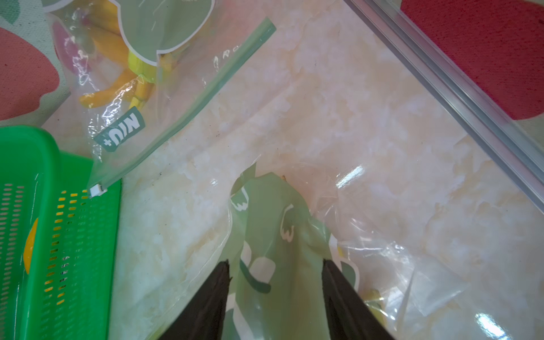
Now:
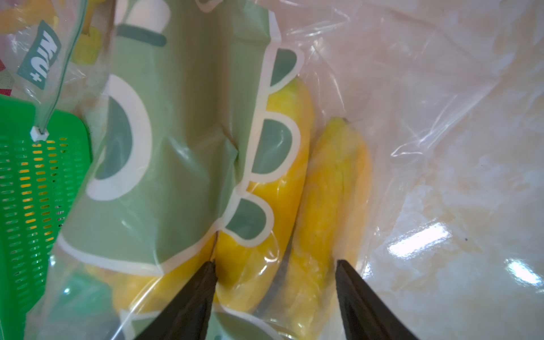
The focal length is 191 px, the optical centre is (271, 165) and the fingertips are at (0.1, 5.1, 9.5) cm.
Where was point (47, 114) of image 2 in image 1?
[113, 178]
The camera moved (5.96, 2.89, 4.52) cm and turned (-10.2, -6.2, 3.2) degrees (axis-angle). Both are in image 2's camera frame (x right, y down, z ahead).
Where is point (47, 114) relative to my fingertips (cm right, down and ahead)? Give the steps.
Same point in image 1: (113, 178)
Lens distortion: small
Without the rotation = (113, 178) rotated by (10.2, 6.2, -3.2) degrees = (145, 152)
Disparity in x = 145 - 47 = 98 px
Pixels from centre = 145 - 271 = -126 px
Depth = (focal length · move right - pixels from centre · move ahead) / disparity = (191 · 5.96 - (-126) · 4.52) / 98 = (1138.36 - (-569.52)) / 98 = 1707.88 / 98 = 17.4 cm
Right of the camera ≈ -20.5 cm
Down from the camera ≈ -4.3 cm
From the fingertips = (right, down, depth) - fingertips = (-20.5, -4.3, 17.4) - (0.1, 5.1, 9.5) = (-20.6, -9.4, 7.9) cm
Between the fingers? no
